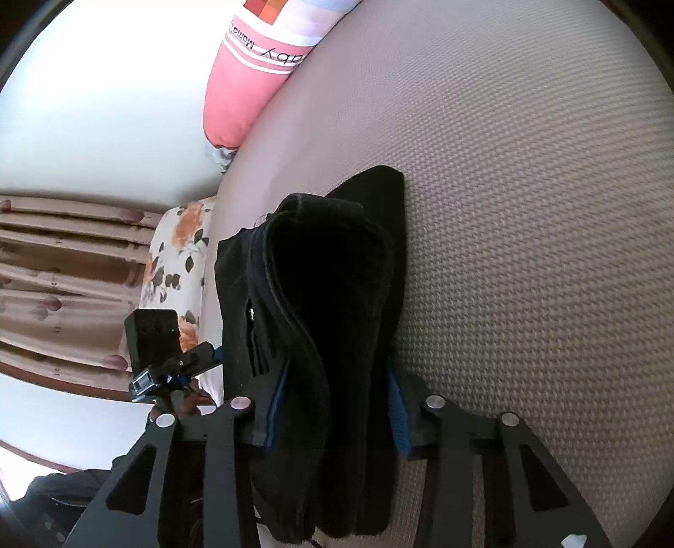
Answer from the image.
Let me know whether the spot at pixel (368, 142) is farther from the camera than 30 cm.
[1] Yes
[2] No
Answer: [2] No
Let me know whether the spot at pixel (452, 431) is farther from the camera than 2.6 cm.
[1] Yes
[2] No
Answer: [1] Yes
Let me know whether the spot at pixel (407, 276) is farther from the camera than 5 cm.
[1] Yes
[2] No
Answer: [1] Yes
Let me know whether the spot at pixel (462, 225) is farther from the camera than 6 cm.
[1] Yes
[2] No
Answer: [1] Yes
Let me know whether the spot at pixel (455, 195) is farther from the camera than 5 cm.
[1] Yes
[2] No
Answer: [1] Yes
Let me know whether the spot at pixel (234, 208) is farther from the camera than 70 cm.
[1] No
[2] Yes
Answer: [1] No
does the camera sit more than 22 cm from the spot at pixel (287, 153)
[1] Yes
[2] No
Answer: [1] Yes
